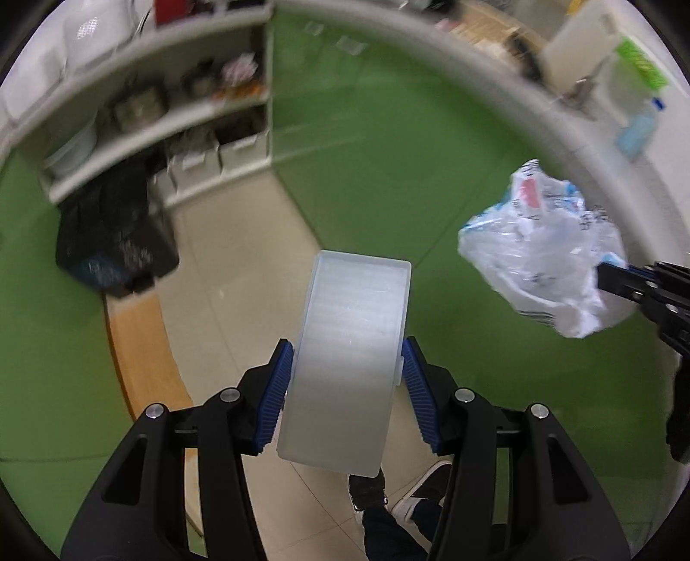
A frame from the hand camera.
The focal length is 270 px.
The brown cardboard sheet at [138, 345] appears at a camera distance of 0.759 m.
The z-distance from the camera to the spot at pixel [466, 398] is 0.073 m.
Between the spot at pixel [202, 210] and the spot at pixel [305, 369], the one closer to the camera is the spot at pixel [305, 369].
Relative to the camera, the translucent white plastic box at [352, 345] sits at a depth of 0.122 m.
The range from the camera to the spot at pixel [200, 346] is 0.808 m.
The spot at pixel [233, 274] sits 0.933 m from the camera.
